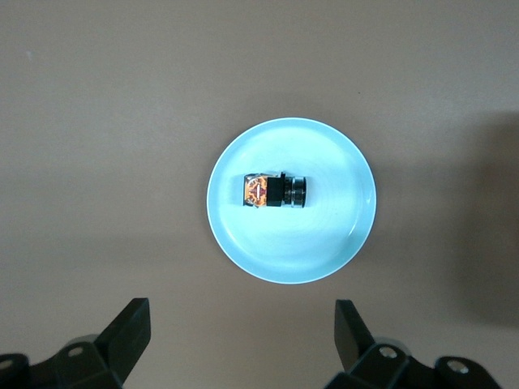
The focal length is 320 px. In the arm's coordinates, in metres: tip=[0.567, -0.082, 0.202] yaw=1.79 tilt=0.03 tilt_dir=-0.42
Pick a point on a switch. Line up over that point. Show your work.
Switch: pixel (273, 190)
Spot straight below the gripper: (257, 231)
Error right in the image ≈ 0.020 m
Error up in the image ≈ 0.050 m
Image right, in the arm's axes = (cos(yaw), sin(yaw)) = (cos(1.79), sin(1.79)) = (-0.217, 0.976)
Image up, in the arm's axes = (-sin(yaw), cos(yaw)) = (-0.976, -0.217)
Move = error right · image right + error up · image up = 0.020 · (-0.217, 0.976) + 0.050 · (-0.976, -0.217) = (-0.053, 0.009) m
Target = tip + move = (0.567, -0.082) + (-0.053, 0.009) = (0.514, -0.073) m
Length of the move = √((-0.053)² + 0.009²) = 0.054 m
Lined up before the move (within 0.02 m)? 0.054 ≥ 0.02, so no
